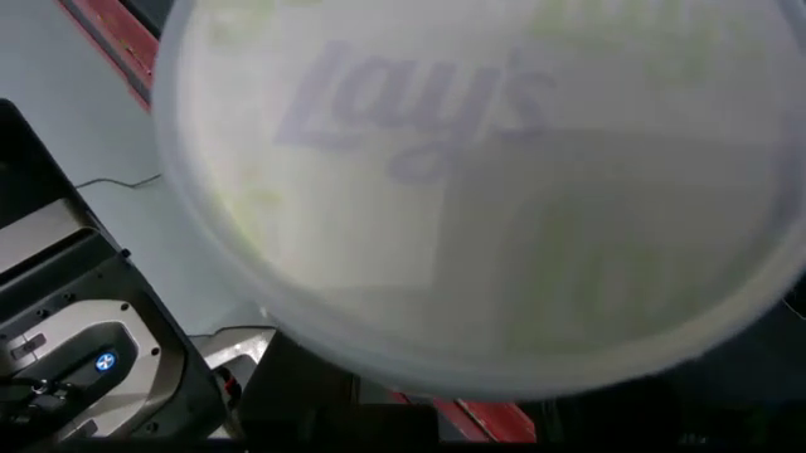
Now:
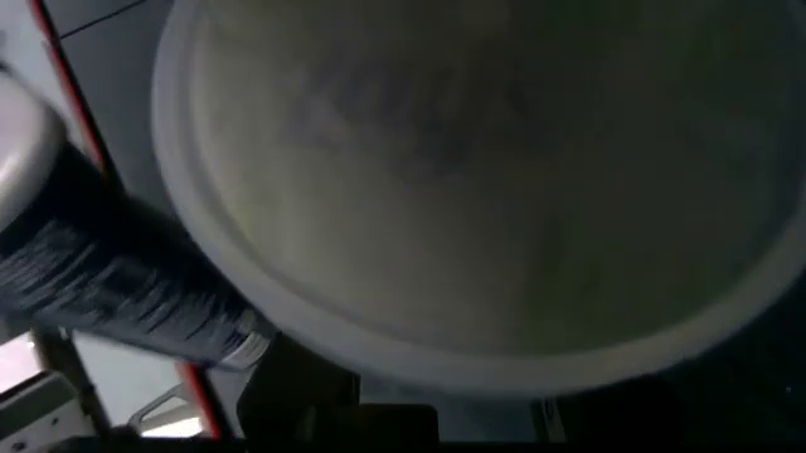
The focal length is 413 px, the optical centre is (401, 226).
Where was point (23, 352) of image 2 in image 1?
[62, 215]
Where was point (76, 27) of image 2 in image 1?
out of view
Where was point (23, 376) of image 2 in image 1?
[68, 233]
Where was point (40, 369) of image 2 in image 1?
[83, 227]
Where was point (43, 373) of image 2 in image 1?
[86, 230]
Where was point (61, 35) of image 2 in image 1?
out of view
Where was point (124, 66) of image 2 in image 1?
out of view
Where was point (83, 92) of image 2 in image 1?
out of view
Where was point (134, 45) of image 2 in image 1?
out of view
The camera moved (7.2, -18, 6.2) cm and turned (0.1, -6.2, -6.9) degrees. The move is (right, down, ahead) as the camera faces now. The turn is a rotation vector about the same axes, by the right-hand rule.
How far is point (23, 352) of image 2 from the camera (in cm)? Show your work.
Same point in image 1: (62, 215)
Lens distortion: small
Corrected for the turn = (62, 215) rotated by (-0.1, 6.2, 6.9) degrees = (134, 182)
Parallax in y = 182 - 352 = -170 px
Pixels from centre = 182 - 226 = -44 px
Depth = (focal length · move down - pixels from centre · move ahead) / parallax = (413 · (-18) - (-44) · 6.2) / (-170) = (-7434 - (-272.8)) / (-170) = -7161.2 / (-170) = 42.1 cm
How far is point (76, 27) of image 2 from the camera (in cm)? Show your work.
Same point in image 1: out of view, so can't triangulate
Depth by eye ≈ 44.9 cm
